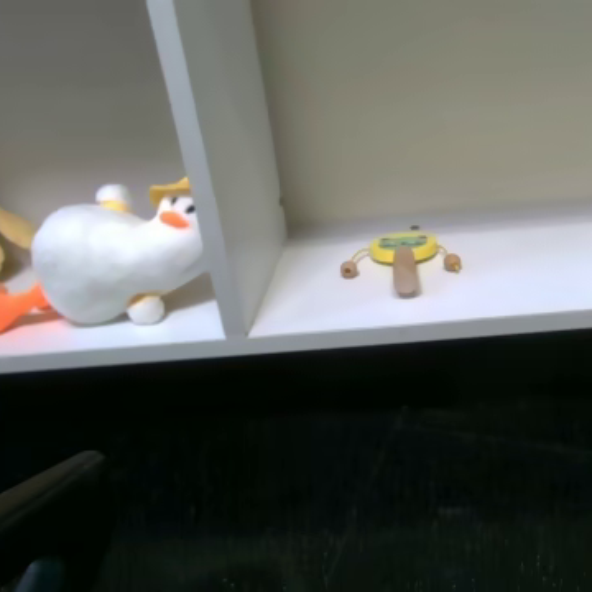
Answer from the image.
The round yellow cat-face drum toy — depth (mm)? Digits only.
380
Fingertips: closer than 200 mm to the duck at pixel x=115, y=260? Reply YES or NO.
NO
Which way is the round yellow cat-face drum toy from the fingertips, left or right, and how far (mm)?
15 to the right
